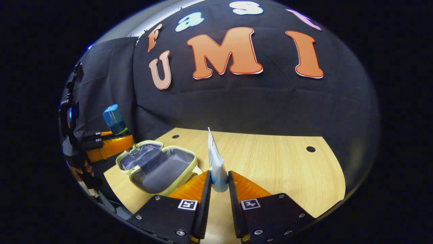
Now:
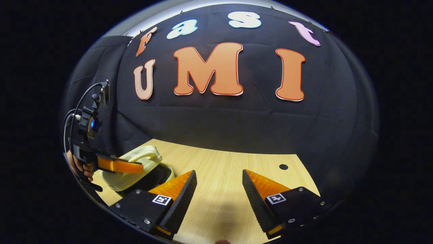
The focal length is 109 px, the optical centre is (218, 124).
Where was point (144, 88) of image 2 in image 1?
[162, 79]
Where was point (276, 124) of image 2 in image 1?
[300, 102]
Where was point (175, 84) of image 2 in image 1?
[193, 69]
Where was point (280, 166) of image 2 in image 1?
[307, 148]
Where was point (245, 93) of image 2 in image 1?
[265, 70]
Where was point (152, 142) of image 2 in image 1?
[174, 131]
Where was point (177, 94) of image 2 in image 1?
[196, 78]
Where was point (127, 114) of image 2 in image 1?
[147, 106]
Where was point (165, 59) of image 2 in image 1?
[179, 49]
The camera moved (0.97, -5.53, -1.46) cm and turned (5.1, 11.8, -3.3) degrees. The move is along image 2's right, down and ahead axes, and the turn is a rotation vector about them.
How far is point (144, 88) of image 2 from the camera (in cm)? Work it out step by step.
Same point in image 1: (162, 79)
Lens distortion: too large to triangulate
Estimated depth ≈ 56.9 cm
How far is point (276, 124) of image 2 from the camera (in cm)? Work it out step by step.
Same point in image 1: (300, 102)
Lens distortion: too large to triangulate
Estimated depth ≈ 49.0 cm
